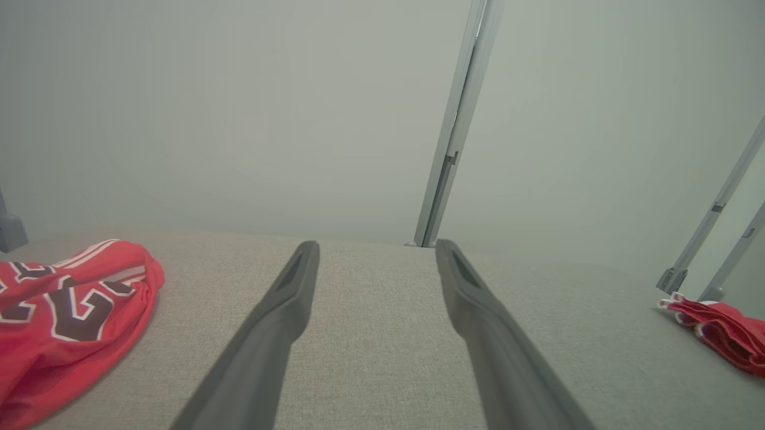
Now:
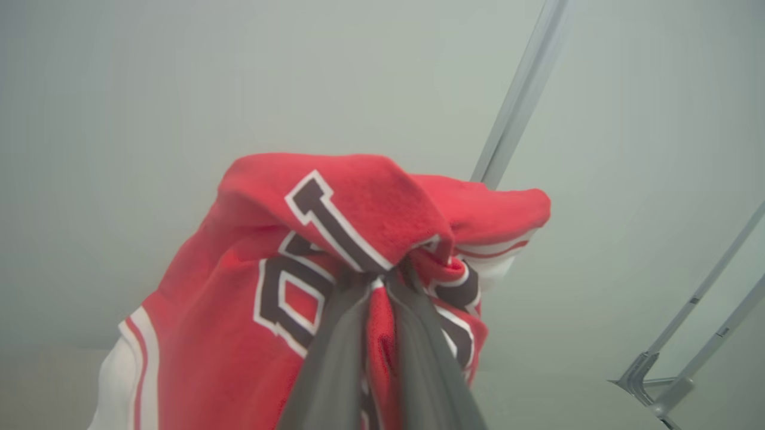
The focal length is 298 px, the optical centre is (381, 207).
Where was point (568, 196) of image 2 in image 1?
[552, 102]
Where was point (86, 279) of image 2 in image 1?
[143, 208]
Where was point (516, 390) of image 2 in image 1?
[504, 256]
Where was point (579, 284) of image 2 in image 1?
[582, 194]
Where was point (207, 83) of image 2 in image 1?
[216, 28]
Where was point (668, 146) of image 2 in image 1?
[649, 42]
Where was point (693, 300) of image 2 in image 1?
[715, 208]
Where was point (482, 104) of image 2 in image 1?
[449, 19]
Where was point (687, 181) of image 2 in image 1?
[678, 77]
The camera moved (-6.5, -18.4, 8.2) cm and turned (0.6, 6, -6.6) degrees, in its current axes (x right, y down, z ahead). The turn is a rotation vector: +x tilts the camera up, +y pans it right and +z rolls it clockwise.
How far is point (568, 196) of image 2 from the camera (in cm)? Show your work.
Match in image 1: (552, 102)
Lens distortion: small
With the camera's turn undone = (552, 102) rotated by (-0.6, -6, 6.6) degrees = (522, 128)
Shift in y = 128 - 196 = -68 px
Pixels from centre = 128 - 207 = -79 px
Depth = (focal length * move down - pixels from centre * move ahead) / shift = (298 * (-18.4) - (-79) * 8.2) / (-68) = (-5483.2 - (-647.8)) / (-68) = -4835.4 / (-68) = 71.1 cm
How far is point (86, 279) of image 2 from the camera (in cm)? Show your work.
Match in image 1: (143, 208)
Lens distortion: too large to triangulate
Depth by eye ≈ 51.0 cm
